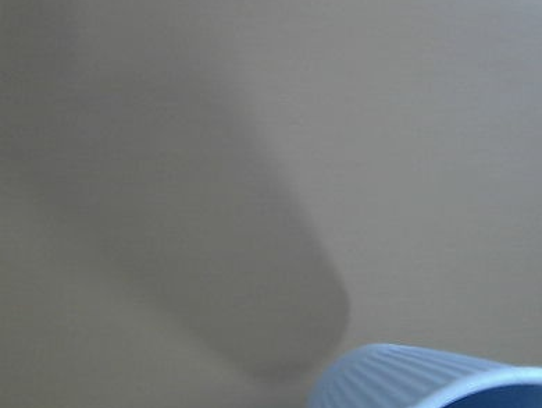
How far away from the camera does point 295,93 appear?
0.864 feet

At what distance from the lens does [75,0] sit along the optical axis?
9.48 inches

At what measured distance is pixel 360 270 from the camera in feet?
0.925

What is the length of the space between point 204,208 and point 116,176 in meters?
0.037

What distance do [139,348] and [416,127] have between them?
148 millimetres

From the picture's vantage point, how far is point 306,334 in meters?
0.282

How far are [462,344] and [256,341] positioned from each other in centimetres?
9.6

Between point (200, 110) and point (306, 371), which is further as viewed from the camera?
point (306, 371)

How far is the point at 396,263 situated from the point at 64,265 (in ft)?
0.457

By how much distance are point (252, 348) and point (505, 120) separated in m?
0.149

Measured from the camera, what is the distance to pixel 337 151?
0.271m

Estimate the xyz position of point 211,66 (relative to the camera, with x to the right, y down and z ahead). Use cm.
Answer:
(-2.3, -5.5, 25.5)

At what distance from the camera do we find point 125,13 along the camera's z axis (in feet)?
0.804

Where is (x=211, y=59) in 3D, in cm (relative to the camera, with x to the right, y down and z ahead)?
(-2.3, -5.7, 25.4)

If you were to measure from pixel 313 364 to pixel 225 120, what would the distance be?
112mm

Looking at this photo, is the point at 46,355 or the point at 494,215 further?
the point at 494,215

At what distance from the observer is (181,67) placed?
253 millimetres

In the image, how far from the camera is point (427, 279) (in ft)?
0.948

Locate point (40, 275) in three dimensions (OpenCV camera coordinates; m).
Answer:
(-0.090, 0.028, 0.255)

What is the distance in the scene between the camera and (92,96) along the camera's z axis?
24.8cm
